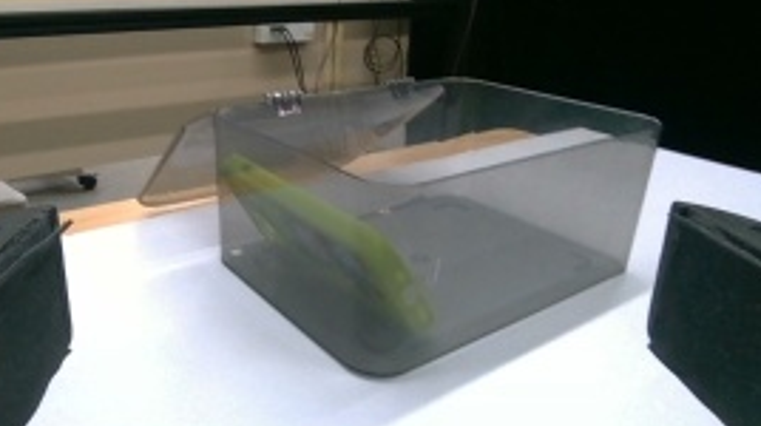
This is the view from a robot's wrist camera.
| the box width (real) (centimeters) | 25.7 |
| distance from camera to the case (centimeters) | 28.6 |
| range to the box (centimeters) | 30.2 |
